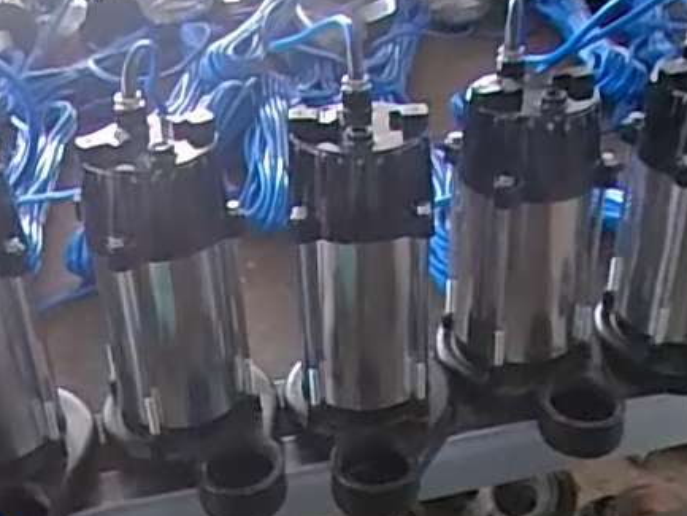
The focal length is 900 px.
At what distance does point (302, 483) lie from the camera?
0.621m

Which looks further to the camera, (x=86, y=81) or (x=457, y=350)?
(x=86, y=81)

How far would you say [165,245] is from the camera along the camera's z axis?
0.521 meters

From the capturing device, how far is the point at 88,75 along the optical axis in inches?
42.27

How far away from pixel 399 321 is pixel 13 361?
0.795 feet

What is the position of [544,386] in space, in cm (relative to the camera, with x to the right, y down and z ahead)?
(14.2, 9.0, 64.7)

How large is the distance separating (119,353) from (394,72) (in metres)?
0.622

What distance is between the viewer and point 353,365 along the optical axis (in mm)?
607

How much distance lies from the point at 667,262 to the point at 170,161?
0.362 m

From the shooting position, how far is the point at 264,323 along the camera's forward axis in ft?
2.509

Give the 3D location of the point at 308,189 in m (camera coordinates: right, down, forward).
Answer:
(-0.021, -0.041, 0.545)

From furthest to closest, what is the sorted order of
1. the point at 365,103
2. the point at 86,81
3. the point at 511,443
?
the point at 86,81, the point at 511,443, the point at 365,103

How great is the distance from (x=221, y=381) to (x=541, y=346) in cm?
22.9

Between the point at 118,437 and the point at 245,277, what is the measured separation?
0.223 meters

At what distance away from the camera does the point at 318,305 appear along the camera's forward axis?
1.909ft

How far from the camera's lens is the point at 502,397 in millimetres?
650

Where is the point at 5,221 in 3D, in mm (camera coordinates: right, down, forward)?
(-191, -21, 504)

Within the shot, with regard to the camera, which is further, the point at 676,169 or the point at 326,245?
the point at 676,169

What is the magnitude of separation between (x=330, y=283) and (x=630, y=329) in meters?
0.257

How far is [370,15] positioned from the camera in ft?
4.014

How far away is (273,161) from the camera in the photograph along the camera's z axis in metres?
0.895

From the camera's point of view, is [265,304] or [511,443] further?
[265,304]

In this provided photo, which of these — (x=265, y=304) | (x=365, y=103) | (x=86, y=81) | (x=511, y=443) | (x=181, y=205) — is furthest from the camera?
(x=86, y=81)
